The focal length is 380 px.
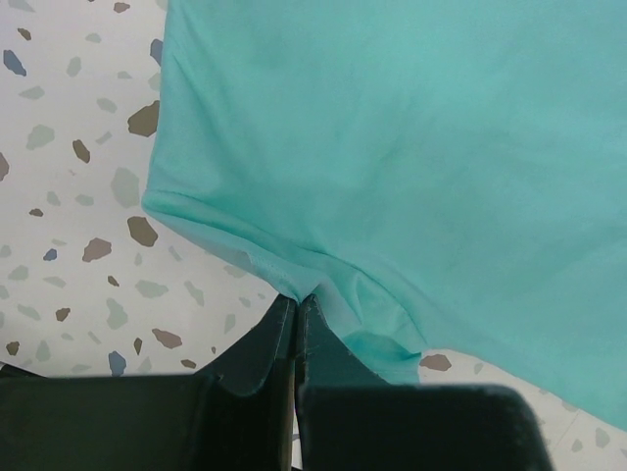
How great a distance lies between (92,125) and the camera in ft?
0.723

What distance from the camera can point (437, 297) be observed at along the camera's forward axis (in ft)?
0.768

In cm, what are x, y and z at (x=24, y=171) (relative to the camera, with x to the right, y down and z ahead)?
(-18.0, -4.1, 23.0)

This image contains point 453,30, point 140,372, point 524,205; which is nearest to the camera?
point 453,30

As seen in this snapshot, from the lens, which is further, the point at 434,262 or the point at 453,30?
the point at 434,262

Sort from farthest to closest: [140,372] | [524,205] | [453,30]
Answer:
1. [140,372]
2. [524,205]
3. [453,30]

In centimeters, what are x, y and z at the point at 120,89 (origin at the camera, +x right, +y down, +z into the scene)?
(-11.3, -8.4, 21.4)

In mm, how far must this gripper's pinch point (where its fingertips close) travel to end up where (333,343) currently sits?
54

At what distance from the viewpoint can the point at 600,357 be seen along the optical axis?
9.32 inches

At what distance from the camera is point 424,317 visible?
0.237 m

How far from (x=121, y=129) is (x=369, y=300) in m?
0.178

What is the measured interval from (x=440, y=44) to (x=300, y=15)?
0.075 m

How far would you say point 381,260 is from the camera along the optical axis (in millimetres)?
232

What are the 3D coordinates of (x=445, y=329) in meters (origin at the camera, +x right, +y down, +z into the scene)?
(0.079, 0.057, 0.239)

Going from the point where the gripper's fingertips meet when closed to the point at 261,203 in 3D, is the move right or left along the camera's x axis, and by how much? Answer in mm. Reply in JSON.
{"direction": "left", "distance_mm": 26}

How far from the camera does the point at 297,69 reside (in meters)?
0.207

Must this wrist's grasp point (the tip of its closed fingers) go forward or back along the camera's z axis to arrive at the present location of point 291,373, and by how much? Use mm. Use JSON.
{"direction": "back", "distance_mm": 68}

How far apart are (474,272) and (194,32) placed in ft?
0.681

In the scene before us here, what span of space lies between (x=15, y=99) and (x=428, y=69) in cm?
23.6

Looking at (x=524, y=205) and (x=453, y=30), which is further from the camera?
(x=524, y=205)

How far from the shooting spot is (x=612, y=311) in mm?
229

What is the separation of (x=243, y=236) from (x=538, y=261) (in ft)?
0.578

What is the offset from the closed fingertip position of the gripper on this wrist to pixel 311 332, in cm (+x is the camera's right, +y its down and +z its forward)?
(0.6, 0.1, -4.6)

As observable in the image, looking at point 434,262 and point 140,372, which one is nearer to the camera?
point 434,262

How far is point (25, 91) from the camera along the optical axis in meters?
0.218

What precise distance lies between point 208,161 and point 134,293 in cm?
10.2

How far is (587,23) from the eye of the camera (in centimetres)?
19.2
